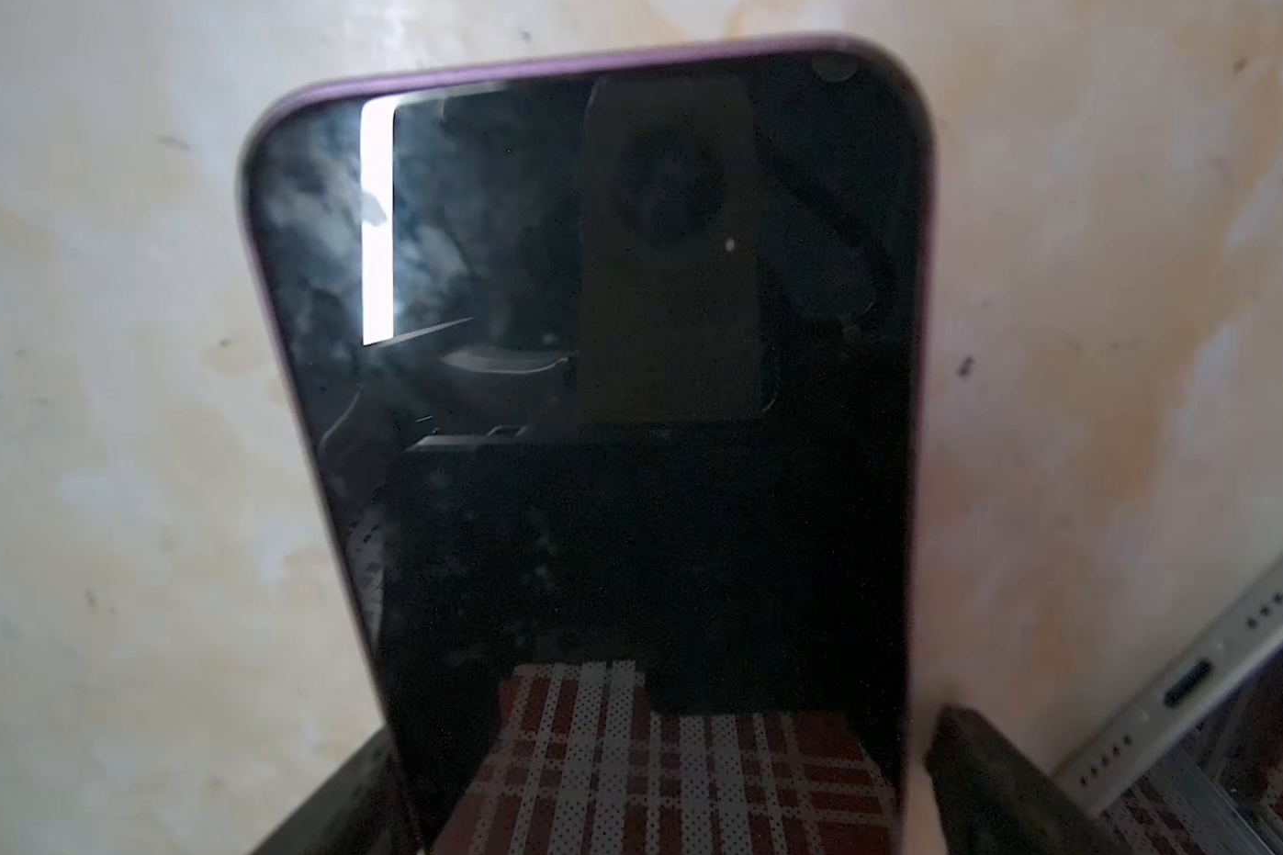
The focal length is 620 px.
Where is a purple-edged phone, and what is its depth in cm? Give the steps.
Pixel: (509, 401)
Endpoints: (327, 513), (910, 507)
Span in pixels = √((910 - 327)² + (513 - 507)²) = 583 px
True span ≈ 7.1 cm
Distance = focal length · true span / span in pixels = 620 · 7.1 / 583 = 7.6 cm
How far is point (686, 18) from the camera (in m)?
0.061
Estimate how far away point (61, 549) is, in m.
0.083
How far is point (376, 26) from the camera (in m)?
0.061
